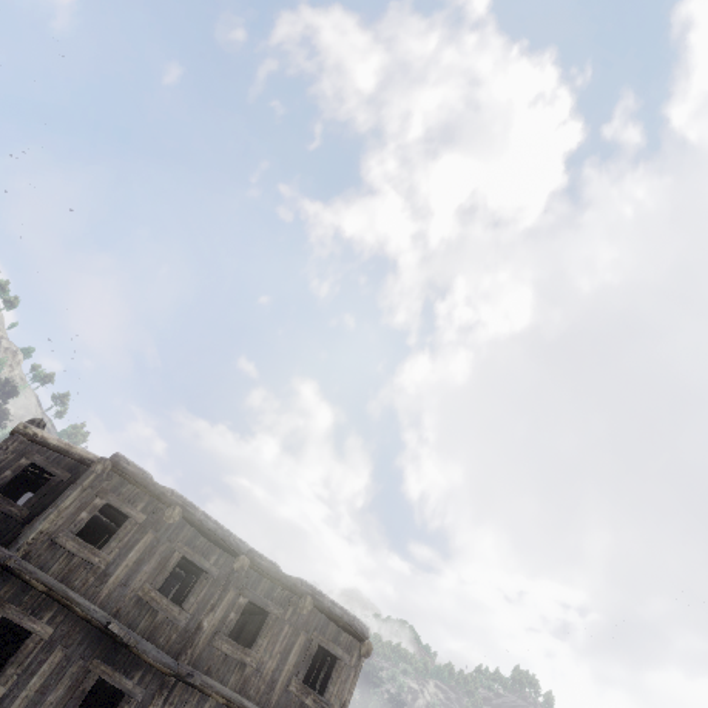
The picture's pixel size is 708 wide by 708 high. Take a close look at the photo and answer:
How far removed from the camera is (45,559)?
12228mm

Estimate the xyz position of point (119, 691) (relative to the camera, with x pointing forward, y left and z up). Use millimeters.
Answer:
(15547, 6505, -9478)

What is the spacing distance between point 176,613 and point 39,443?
6.22m

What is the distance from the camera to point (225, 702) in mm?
12773

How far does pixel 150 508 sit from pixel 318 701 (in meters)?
6.64

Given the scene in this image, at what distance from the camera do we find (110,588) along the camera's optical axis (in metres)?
12.6

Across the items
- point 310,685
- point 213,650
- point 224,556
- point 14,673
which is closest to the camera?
point 14,673

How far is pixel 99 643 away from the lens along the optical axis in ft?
39.9

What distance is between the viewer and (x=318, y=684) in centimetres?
1551

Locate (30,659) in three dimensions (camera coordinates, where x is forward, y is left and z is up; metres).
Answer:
(11.51, 6.63, -6.27)

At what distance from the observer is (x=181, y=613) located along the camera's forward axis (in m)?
13.1

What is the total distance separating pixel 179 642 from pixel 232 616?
1.28 metres

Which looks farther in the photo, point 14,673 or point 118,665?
point 118,665

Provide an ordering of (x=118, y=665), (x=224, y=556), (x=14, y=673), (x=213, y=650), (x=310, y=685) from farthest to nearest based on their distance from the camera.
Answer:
(x=310, y=685) → (x=224, y=556) → (x=213, y=650) → (x=118, y=665) → (x=14, y=673)

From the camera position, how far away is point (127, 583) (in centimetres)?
1281

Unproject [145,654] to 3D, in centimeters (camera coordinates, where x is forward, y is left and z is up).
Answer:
(1235, 463, -677)

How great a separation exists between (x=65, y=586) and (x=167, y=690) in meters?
3.30

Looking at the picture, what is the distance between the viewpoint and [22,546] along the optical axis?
12.1 meters

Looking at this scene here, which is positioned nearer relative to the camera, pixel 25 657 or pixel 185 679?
pixel 25 657

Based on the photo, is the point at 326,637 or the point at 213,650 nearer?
the point at 213,650

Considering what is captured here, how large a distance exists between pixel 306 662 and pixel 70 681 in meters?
5.43

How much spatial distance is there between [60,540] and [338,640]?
7.66m

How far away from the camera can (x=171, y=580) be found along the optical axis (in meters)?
19.5
